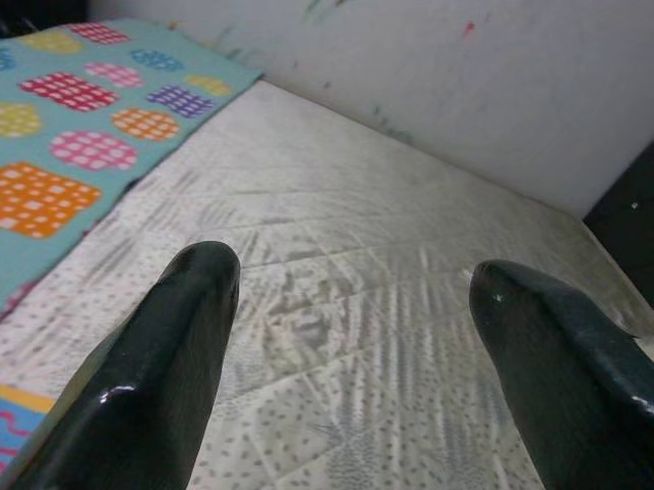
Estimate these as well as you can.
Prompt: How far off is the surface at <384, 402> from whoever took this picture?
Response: The surface at <384, 402> sits about 20.6 in away.

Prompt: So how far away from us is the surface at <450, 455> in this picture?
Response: The depth is 19.7 in.

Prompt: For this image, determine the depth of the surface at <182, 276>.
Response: Roughly 3.2 in from the viewpoint.

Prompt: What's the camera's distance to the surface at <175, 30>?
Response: Around 50.2 in.

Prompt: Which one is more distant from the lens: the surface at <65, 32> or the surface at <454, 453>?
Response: The surface at <65, 32> sits farther back.

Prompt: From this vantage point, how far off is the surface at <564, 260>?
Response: Estimated at 44.1 in.

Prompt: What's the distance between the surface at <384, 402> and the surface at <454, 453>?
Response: Around 4.0 in.

